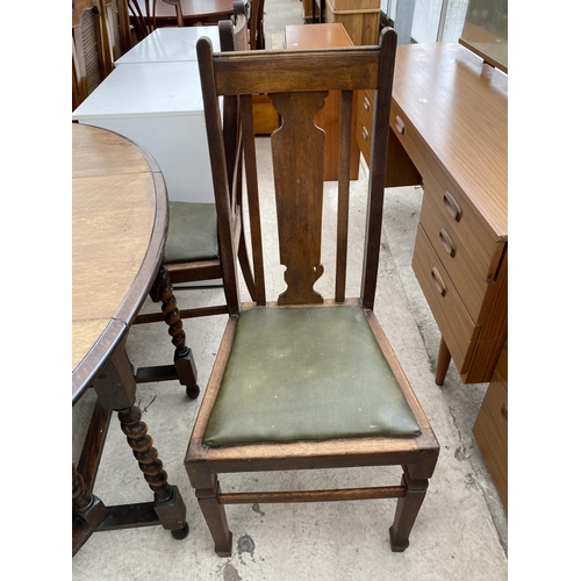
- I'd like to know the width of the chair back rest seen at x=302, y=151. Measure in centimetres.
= 38
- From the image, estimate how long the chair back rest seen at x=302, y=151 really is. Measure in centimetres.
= 55
